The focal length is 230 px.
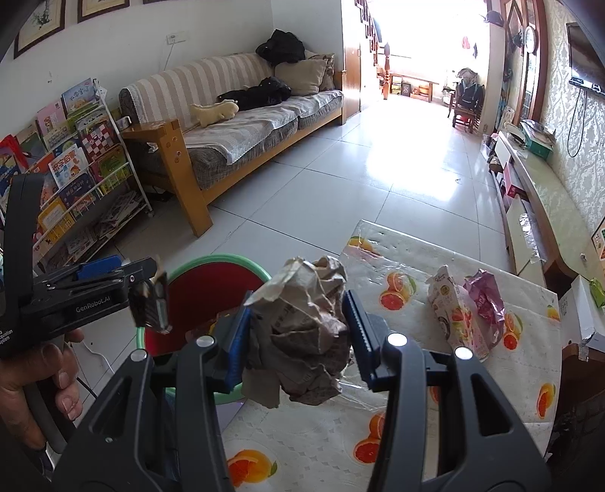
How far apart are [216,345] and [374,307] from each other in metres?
0.305

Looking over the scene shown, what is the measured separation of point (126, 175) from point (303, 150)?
4.255 feet

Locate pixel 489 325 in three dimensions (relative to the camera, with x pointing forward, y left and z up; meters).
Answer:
(0.258, -0.300, -0.140)

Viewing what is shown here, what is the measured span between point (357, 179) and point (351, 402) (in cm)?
132.2

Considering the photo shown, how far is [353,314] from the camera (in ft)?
0.288

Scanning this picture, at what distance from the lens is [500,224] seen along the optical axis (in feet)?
3.433

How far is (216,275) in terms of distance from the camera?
391 millimetres

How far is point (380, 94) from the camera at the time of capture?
10.395 feet

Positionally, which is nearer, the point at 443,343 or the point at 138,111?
the point at 443,343

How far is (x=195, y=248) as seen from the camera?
1.051 metres

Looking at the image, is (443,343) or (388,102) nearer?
(443,343)

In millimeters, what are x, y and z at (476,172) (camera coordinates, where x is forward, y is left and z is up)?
(1501, -1484, 550)

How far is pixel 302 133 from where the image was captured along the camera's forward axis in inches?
61.92

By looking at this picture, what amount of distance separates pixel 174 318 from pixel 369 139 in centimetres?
202.3

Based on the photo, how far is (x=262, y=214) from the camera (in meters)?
1.204

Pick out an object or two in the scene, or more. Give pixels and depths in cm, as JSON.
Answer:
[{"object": "flattened drink carton", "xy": [454, 314], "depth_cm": 24.6}, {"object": "table", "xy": [343, 429], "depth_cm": 20.8}, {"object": "crumpled pink wrapper", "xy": [486, 299], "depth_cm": 28.3}]

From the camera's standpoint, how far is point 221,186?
3.671ft

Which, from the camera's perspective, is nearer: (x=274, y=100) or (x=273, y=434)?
(x=273, y=434)
